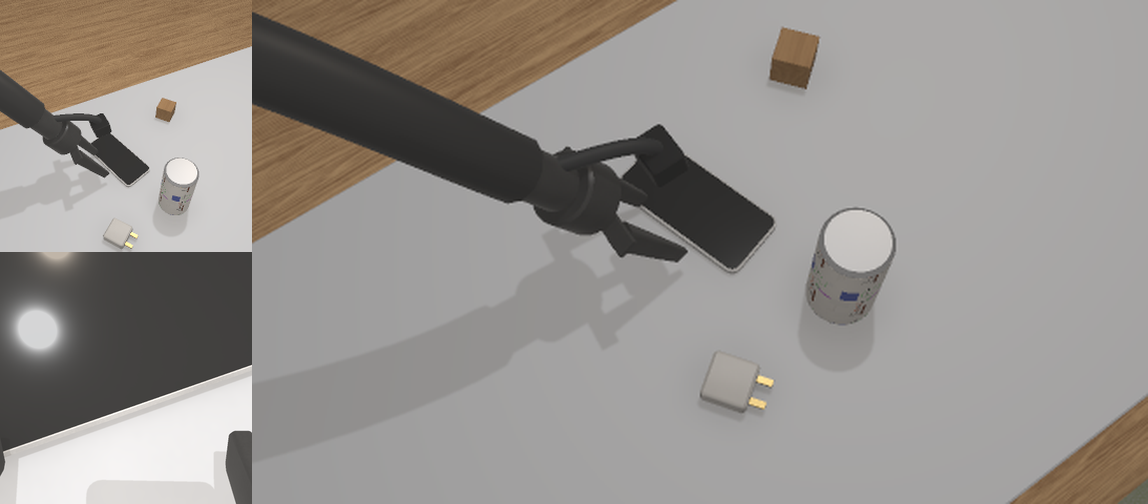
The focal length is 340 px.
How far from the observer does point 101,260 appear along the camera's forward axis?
123mm

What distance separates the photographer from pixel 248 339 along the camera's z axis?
0.125m

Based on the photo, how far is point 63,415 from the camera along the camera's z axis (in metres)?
0.115

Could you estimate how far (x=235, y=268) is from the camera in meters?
0.128

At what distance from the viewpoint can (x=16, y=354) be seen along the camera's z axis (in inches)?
4.54

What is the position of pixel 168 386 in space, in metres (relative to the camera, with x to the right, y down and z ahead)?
(0.015, 0.003, 0.119)

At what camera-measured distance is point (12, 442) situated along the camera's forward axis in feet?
0.367

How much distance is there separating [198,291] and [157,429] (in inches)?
2.13

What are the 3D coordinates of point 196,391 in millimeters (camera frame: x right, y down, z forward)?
(27, 5, 129)

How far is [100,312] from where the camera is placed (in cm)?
12.0

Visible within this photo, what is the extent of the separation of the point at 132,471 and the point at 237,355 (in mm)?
58

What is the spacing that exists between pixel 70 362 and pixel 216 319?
0.056 m

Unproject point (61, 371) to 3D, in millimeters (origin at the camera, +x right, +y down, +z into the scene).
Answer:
(-22, -2, 116)

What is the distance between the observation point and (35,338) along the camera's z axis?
0.383 ft

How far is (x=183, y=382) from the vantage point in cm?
12.0
